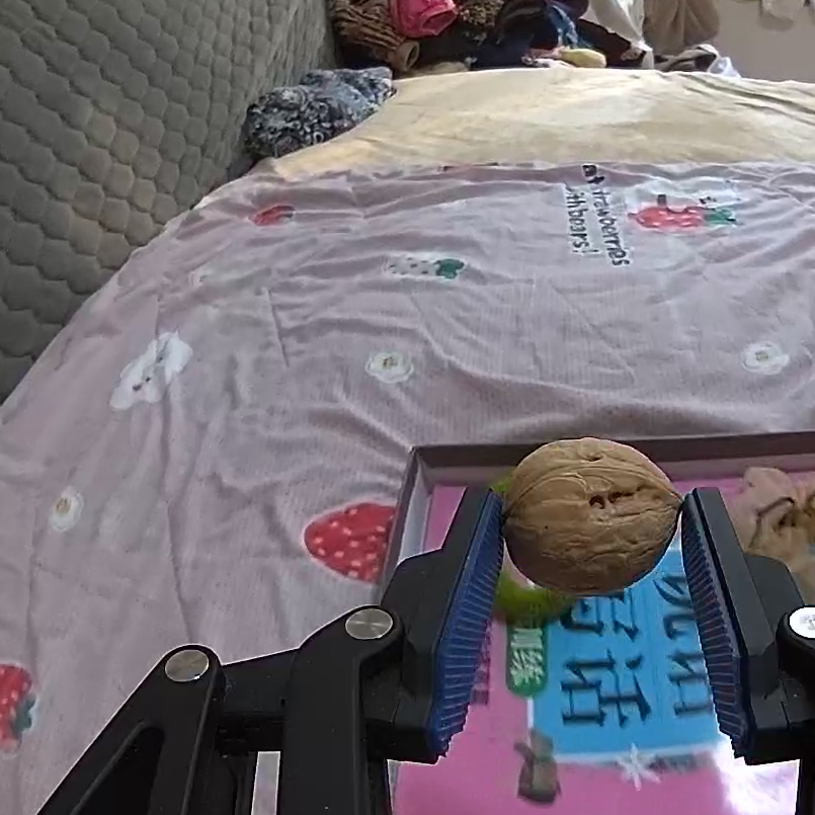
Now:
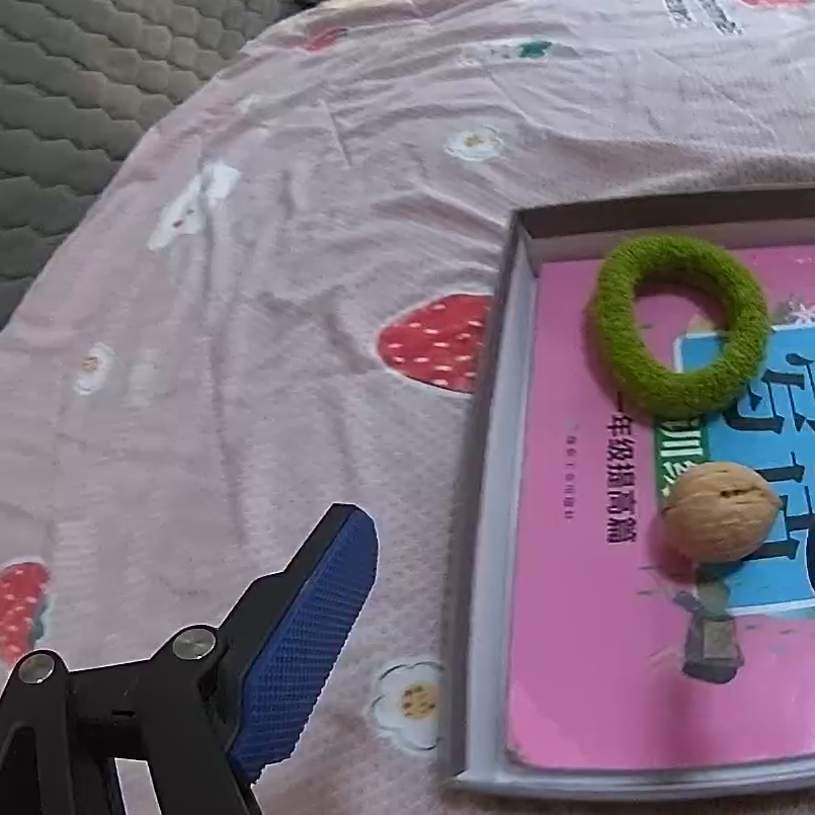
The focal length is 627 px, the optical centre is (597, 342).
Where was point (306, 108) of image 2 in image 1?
[251, 294]
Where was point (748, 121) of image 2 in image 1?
[616, 363]
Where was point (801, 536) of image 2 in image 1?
[609, 710]
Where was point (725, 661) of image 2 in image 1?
[548, 791]
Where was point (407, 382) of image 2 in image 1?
[327, 571]
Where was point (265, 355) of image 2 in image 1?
[215, 530]
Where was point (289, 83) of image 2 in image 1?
[237, 262]
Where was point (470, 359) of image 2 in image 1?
[376, 558]
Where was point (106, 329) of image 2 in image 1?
[76, 475]
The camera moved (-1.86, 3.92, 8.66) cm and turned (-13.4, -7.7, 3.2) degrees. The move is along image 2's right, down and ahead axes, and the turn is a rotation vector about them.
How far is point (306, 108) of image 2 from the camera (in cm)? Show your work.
In image 1: (251, 294)
Lens distortion: too large to triangulate
Depth by eye ≈ 44.6 cm
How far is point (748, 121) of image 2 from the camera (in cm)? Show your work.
In image 1: (616, 363)
Lens distortion: too large to triangulate
Depth by eye ≈ 34.8 cm
